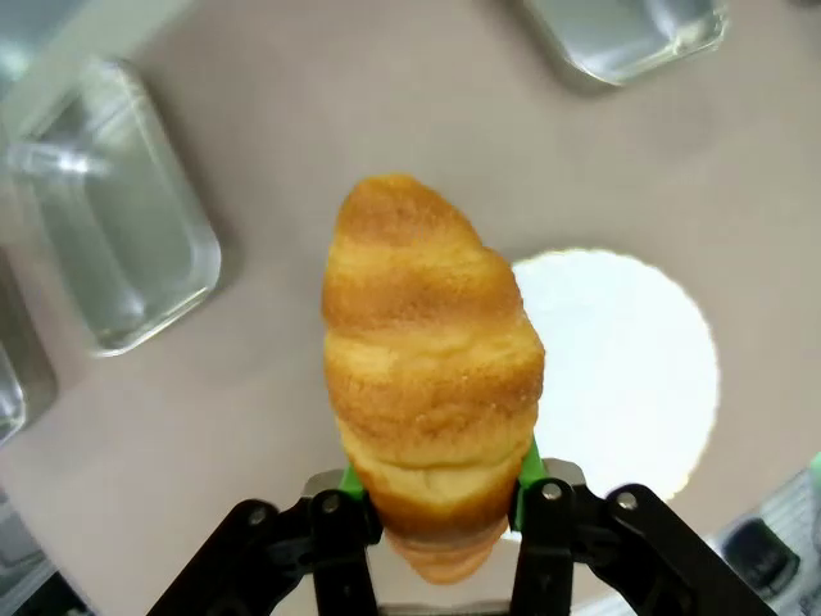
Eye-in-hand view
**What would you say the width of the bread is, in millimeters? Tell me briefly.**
The span of the bread from edge to edge is 53 millimeters.

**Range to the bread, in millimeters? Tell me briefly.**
From the viewpoint of this photo, the bread is 102 millimeters away.

